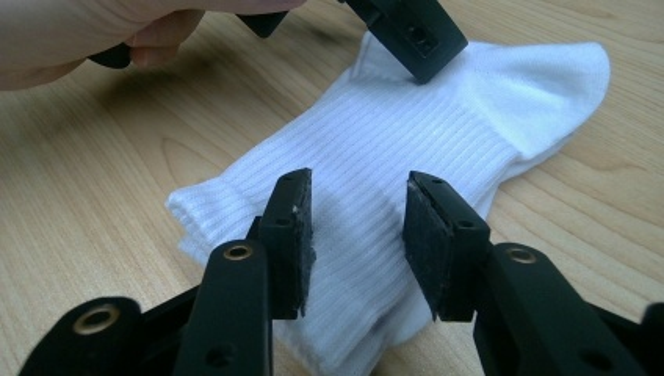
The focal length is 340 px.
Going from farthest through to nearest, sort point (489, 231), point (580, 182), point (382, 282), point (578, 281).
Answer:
point (580, 182)
point (578, 281)
point (382, 282)
point (489, 231)

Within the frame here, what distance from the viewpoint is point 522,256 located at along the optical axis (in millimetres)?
67

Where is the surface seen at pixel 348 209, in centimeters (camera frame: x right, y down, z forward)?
(0.5, 0.7, 10.6)

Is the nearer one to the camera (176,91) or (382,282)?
(382,282)

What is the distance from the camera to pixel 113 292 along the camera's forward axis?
0.117 m

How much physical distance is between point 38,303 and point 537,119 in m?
0.184

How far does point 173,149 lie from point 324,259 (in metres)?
0.093

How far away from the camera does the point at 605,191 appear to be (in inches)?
5.15

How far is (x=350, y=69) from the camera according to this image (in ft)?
0.533

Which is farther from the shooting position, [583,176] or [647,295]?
[583,176]

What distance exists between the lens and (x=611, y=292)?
111mm

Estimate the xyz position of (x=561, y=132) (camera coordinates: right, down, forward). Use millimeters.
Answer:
(77, -19, 113)

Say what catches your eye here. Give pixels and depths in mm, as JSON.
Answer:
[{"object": "sock", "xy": [437, 118], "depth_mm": 127}]

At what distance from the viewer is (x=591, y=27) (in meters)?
0.185

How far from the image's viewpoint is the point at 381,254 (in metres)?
0.098

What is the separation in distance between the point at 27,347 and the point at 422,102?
161 millimetres

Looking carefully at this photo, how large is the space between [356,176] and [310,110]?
0.050 m

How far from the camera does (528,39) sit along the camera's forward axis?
0.594 ft
